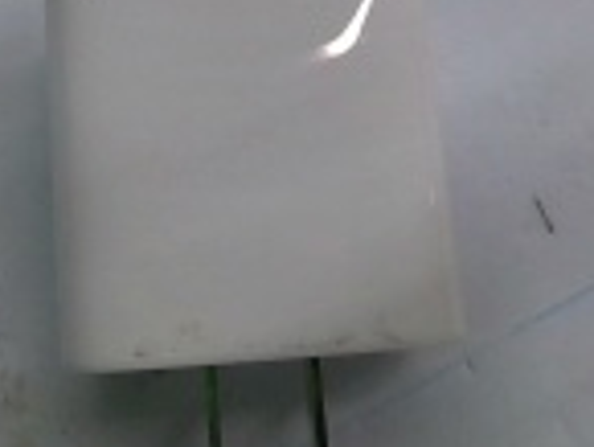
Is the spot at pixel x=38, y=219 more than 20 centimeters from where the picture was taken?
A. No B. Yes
A. No
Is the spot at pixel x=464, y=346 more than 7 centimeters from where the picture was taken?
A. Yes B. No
A. Yes
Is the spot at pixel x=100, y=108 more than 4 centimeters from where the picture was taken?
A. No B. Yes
B. Yes
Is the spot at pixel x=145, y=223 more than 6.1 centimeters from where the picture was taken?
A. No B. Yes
B. Yes
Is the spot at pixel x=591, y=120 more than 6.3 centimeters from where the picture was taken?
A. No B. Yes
B. Yes
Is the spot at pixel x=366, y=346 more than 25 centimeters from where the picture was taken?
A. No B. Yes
A. No
